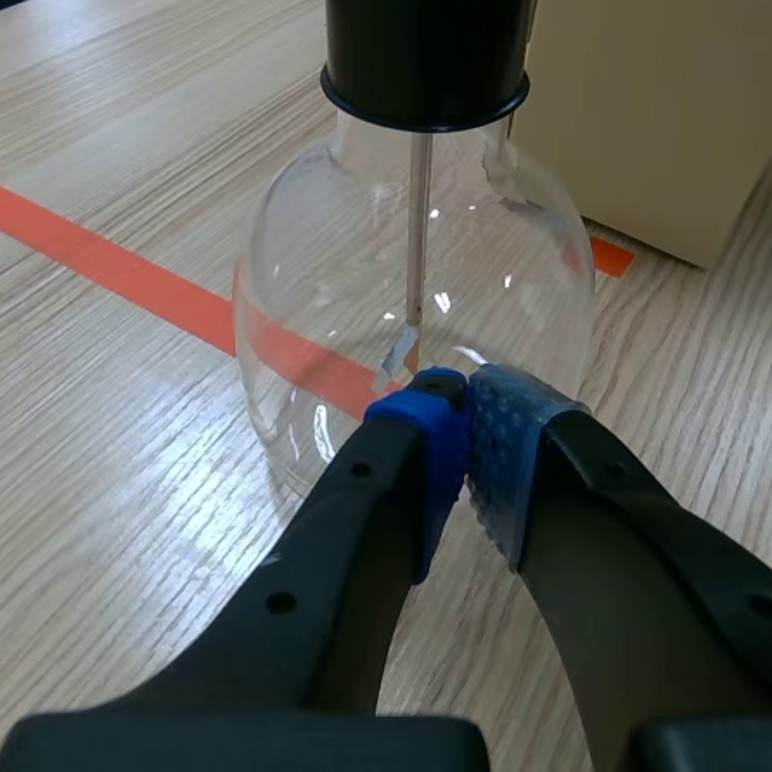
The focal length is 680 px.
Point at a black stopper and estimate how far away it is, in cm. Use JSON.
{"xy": [424, 19], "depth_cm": 10.6}
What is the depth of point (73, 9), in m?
0.395
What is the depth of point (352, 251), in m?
0.129
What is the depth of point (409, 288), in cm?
13.1
